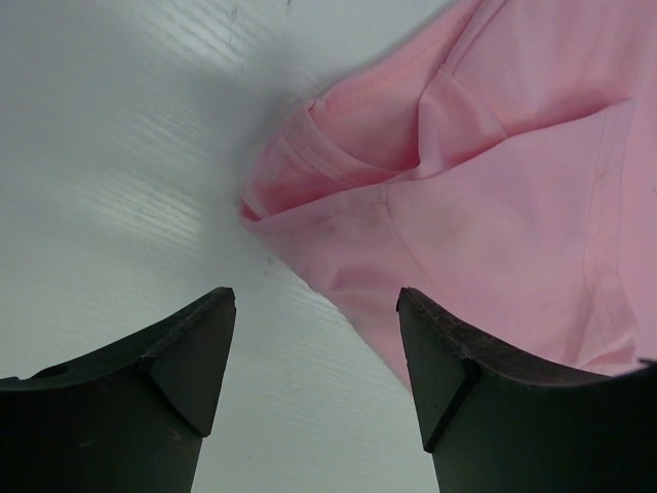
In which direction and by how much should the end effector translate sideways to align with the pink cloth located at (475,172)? Right 7.9 cm.
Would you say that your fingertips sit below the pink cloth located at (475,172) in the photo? Yes.
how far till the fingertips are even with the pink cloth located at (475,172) Around 7.7 cm.
